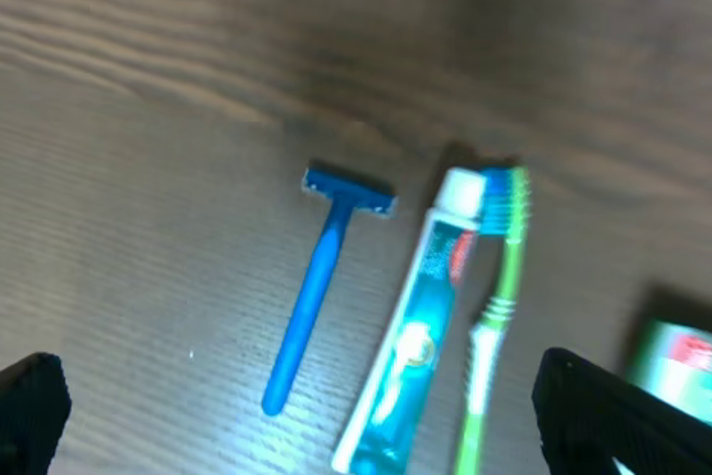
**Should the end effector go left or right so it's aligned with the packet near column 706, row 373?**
right

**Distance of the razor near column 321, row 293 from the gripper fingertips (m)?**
approximately 0.135m

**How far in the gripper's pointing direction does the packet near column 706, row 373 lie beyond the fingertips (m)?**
approximately 0.066m

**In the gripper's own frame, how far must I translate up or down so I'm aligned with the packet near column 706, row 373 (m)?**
down by 0.066m

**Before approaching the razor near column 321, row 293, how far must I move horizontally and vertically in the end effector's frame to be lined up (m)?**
right by 0.016m and down by 0.066m

